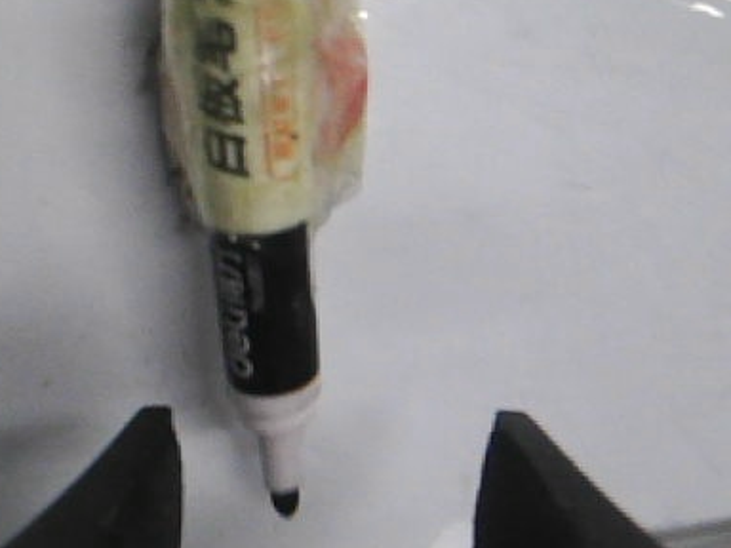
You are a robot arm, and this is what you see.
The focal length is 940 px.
If you stretched a string from the point at x=286, y=58 straight to the taped marker near x=252, y=153, how long would it be? (Unit: mm) about 13 millimetres
Seen from the camera, which is farther off, the taped marker near x=252, y=153 or the point at x=674, y=539? the point at x=674, y=539
closest to cam between the point at x=246, y=14 and the point at x=138, y=35? the point at x=246, y=14
Depth reading at the point at x=568, y=406? (Unit: mm) about 185 millimetres
Is the point at x=286, y=58 or the point at x=650, y=221 the nearer one? the point at x=286, y=58
What is the depth value of the point at x=697, y=448? (Unit: mm) about 199 millimetres
